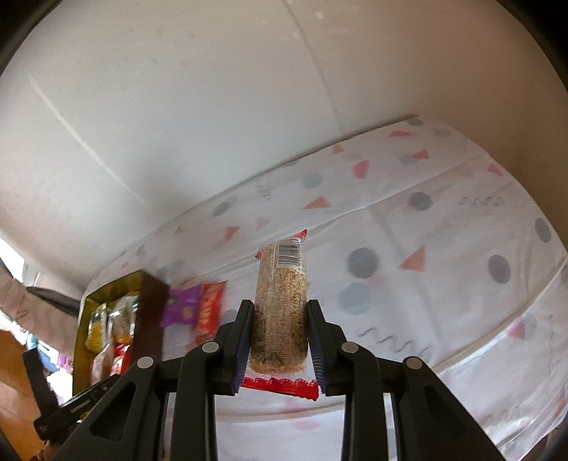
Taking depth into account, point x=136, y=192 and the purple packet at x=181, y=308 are 27 centimeters apart.
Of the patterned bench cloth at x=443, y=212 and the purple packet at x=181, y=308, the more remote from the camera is the purple packet.
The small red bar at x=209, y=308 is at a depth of 22 centimeters.
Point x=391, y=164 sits 24 centimeters from the camera.
